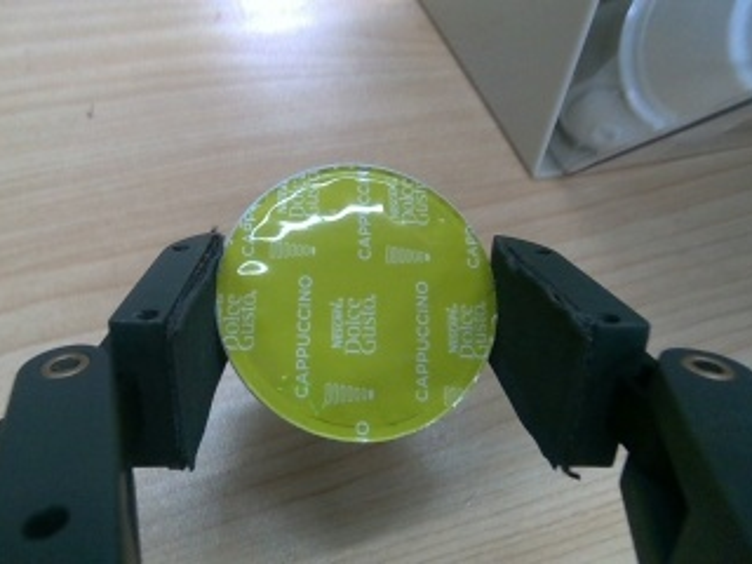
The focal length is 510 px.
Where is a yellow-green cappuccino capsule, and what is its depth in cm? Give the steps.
Pixel: (356, 306)
Opposite edges: (217, 303), (494, 303)
Apparent span = 494 − 217 = 277 px
Real span ≈ 4.8 cm
Distance from the camera = focal length × real span ÷ apparent span = 510 × 4.8 ÷ 277 = 8.8 cm
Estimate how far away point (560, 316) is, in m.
0.075
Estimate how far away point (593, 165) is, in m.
0.186
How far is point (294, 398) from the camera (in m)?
0.084
